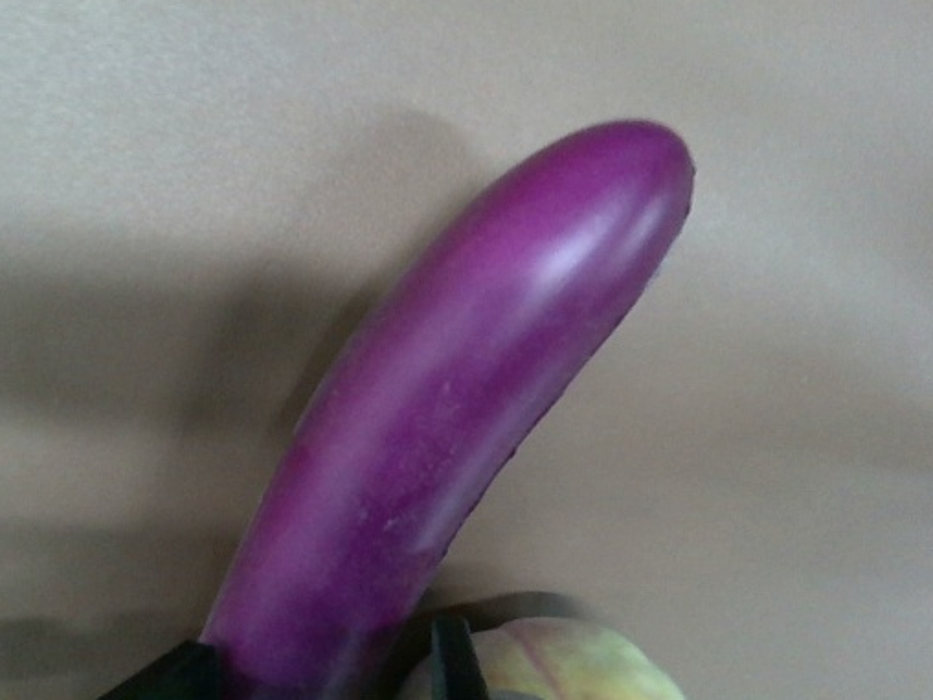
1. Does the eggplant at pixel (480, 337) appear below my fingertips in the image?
no
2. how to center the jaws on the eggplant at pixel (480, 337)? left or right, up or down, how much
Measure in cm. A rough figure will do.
right: 3; up: 7
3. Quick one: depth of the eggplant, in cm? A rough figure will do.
12
